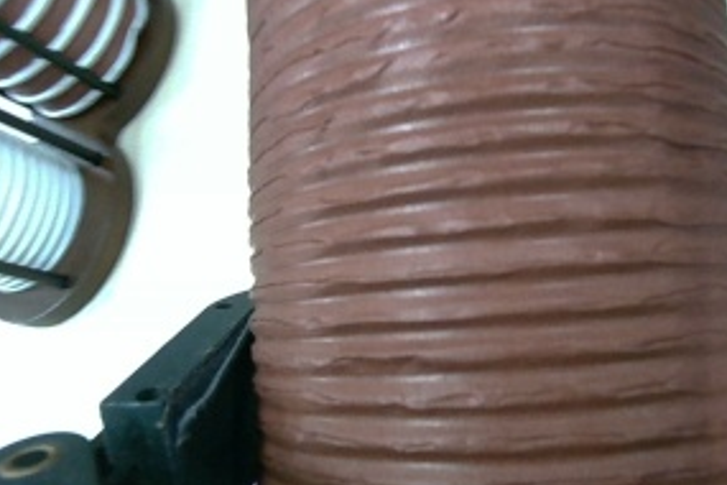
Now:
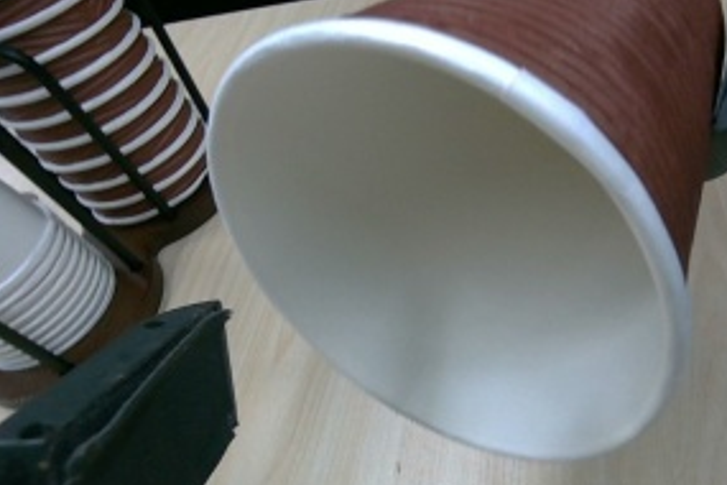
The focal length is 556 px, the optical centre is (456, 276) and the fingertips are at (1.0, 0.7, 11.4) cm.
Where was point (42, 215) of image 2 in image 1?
out of view
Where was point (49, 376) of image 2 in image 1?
[50, 291]
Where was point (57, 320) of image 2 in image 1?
[32, 237]
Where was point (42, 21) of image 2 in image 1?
out of view
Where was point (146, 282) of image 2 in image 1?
[112, 173]
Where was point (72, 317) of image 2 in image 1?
[48, 231]
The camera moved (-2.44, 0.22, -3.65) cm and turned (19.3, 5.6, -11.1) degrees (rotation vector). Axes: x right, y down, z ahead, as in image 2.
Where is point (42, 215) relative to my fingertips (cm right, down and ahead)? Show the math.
Match in image 1: out of view, so can't triangulate
Depth by eye ≈ 26.5 cm
Right of the camera ≈ -20.0 cm
Down from the camera ≈ -2.9 cm
From the fingertips = (right, down, depth) − fingertips = (-20.0, -2.9, 26.5) − (1.0, 0.7, 11.4) = (-21.0, -3.6, 15.1) cm
Between the fingers? no
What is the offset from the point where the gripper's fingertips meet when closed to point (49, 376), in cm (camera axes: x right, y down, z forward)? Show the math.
Match in image 1: (50, 291)
Lens distortion: small
Without the rotation = (50, 291) rotated by (-19.3, -5.6, 11.1) degrees = (-75, 398)
Shift in x = -75 − 49 = -124 px
Pixels from centre = -75 − 456 = -531 px
Depth = (focal length × move right − pixels from centre × move ahead) ÷ shift = (556 × (-2.44) − (-531) × (-3.65)) ÷ (-124) = (-1356.64 − 1938.15) ÷ (-124) = -3294.79 ÷ (-124) = 26.6 cm
Right of the camera ≈ -19.7 cm
Down from the camera ≈ 4.9 cm
From the fingertips = (right, down, depth) − fingertips = (-19.7, 4.9, 26.6) − (1.0, 0.7, 11.4) = (-20.7, 4.2, 15.2) cm
Between the fingers? no
